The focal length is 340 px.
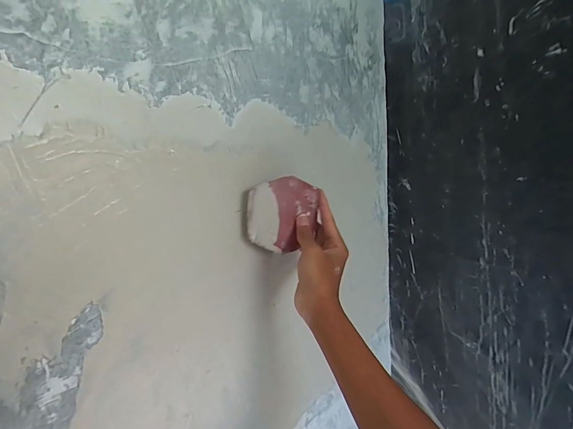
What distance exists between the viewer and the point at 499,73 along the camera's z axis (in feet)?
1.846

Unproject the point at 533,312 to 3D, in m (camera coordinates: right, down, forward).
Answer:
(0.477, 0.190, 0.663)

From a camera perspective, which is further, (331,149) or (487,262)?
(487,262)

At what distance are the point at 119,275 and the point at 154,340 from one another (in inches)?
3.31

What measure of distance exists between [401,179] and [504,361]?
1.502 feet

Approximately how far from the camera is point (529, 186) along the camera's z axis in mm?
591

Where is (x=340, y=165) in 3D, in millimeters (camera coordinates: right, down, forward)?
(95, -86, 607)

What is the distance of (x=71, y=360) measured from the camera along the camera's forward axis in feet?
1.031

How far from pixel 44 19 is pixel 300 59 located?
0.318 meters

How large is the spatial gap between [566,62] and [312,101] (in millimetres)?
361

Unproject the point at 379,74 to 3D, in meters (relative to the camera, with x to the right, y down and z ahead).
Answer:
(0.177, -0.267, 0.652)

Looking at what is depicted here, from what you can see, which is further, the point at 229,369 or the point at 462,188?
the point at 462,188

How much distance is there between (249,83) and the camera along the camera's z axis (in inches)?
17.26

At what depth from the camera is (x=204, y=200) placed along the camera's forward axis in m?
0.400

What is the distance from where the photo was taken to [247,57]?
0.431 meters

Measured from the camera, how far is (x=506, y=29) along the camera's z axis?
0.535 meters

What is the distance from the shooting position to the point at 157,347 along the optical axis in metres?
0.374

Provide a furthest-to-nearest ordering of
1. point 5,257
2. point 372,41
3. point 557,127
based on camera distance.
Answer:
1. point 372,41
2. point 557,127
3. point 5,257

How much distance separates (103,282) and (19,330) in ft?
0.231

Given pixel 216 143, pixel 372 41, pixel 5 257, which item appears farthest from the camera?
pixel 372 41

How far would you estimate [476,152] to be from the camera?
0.634 meters

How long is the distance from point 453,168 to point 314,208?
14.37 inches

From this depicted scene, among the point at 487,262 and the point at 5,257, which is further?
the point at 487,262
